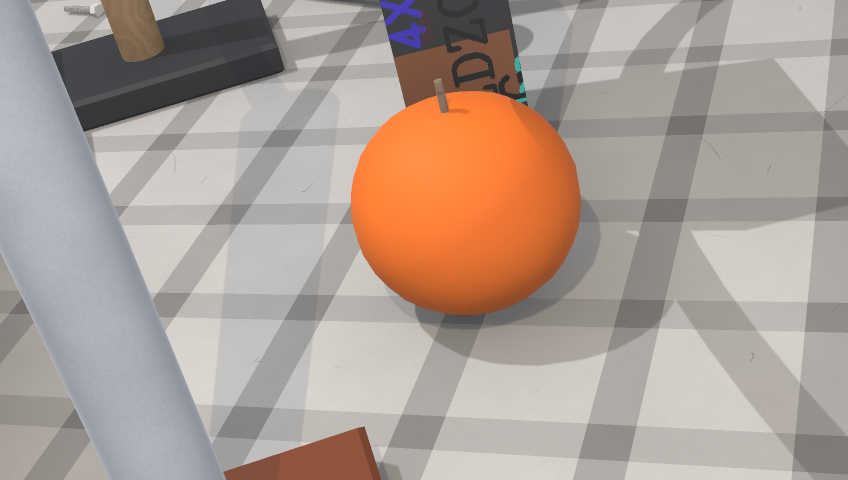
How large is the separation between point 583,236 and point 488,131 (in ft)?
0.238

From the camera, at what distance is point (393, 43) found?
0.406 m

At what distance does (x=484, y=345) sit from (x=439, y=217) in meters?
0.049

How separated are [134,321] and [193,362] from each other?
0.521 ft

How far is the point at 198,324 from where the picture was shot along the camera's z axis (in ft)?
1.411

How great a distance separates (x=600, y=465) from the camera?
13.31 inches

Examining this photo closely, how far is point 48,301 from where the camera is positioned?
0.248m

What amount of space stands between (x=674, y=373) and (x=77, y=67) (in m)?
0.349

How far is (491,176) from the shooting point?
363mm

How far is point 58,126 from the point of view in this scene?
0.766 ft

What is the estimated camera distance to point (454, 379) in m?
0.379

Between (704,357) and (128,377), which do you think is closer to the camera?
(128,377)

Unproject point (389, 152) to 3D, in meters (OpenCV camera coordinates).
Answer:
(-0.010, -0.026, 0.375)

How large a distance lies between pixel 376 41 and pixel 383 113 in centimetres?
7.1

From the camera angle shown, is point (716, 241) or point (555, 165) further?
point (716, 241)

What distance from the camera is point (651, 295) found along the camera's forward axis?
392mm

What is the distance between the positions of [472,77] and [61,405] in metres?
0.168

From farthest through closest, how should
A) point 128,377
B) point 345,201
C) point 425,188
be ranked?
point 345,201 > point 425,188 > point 128,377

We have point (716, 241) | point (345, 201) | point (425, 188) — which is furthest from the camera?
point (345, 201)

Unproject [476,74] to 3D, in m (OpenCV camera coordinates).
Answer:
(0.017, -0.054, 0.416)

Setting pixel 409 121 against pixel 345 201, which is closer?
pixel 409 121

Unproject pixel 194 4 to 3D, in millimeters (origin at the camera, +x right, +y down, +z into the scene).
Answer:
(-120, -123, 671)

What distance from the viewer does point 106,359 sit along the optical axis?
25.6cm
